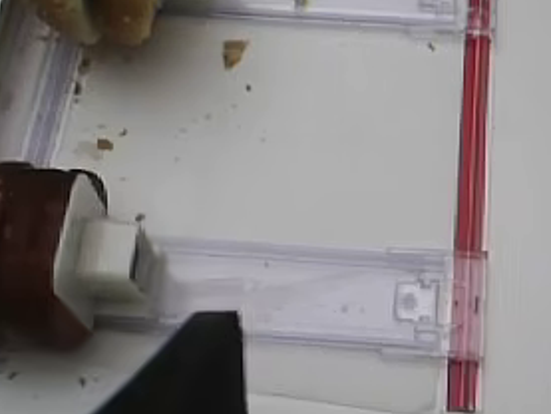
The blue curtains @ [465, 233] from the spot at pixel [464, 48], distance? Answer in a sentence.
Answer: I can't tell, because I don't see any blue curtains.
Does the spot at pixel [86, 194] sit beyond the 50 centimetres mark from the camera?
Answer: nope
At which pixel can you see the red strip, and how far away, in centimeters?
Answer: [476, 30], 38.3 centimetres
